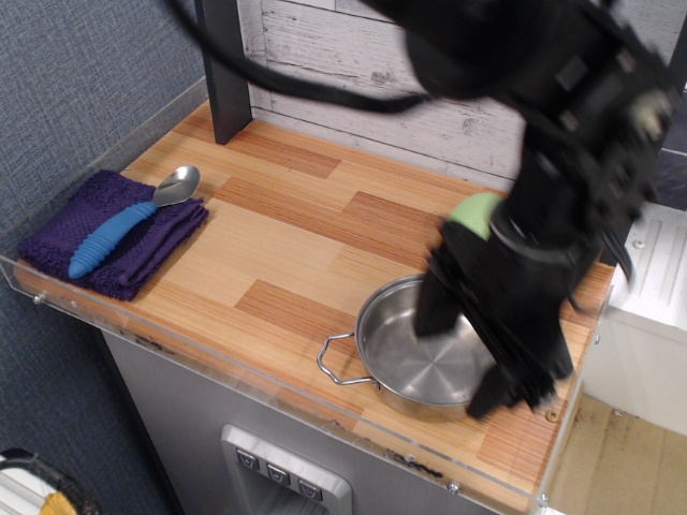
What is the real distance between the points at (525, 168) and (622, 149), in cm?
4.6
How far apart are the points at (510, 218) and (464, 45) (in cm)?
13.1
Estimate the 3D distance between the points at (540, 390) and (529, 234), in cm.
7.5
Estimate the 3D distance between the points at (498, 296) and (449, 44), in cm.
16.3
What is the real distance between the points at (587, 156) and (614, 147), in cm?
3.5
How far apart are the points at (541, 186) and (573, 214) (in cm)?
1.7
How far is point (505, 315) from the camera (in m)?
0.299
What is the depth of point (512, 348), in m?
0.310
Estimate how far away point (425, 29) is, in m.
0.146
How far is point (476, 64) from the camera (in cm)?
16.1
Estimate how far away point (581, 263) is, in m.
0.292
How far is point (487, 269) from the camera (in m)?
0.298
